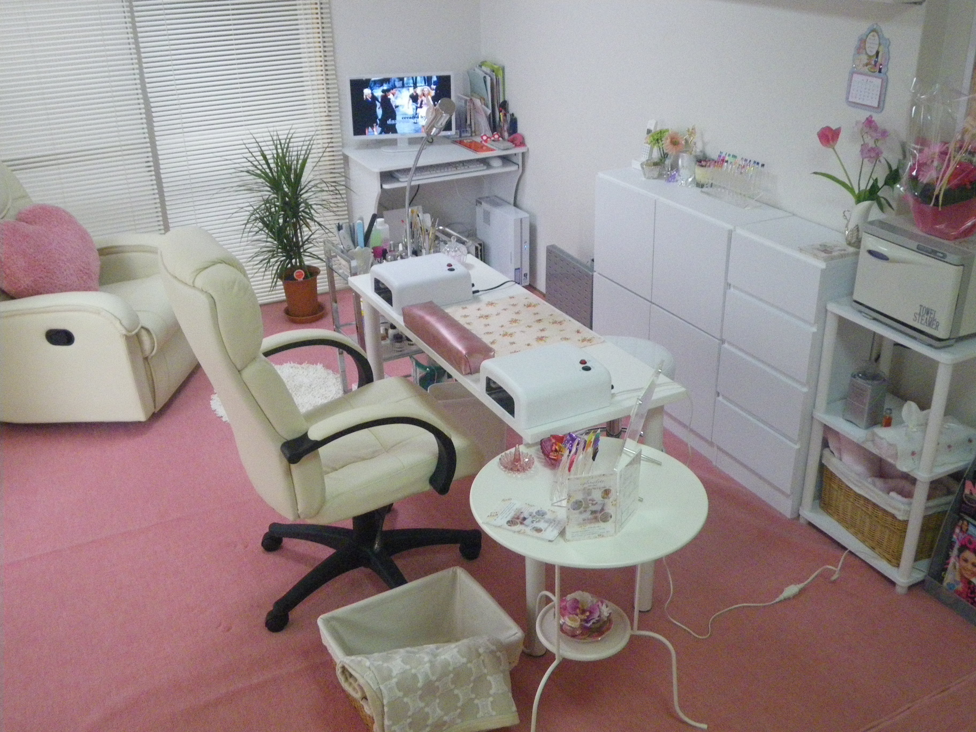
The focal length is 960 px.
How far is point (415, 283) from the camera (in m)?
2.959
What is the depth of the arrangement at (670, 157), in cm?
360.2
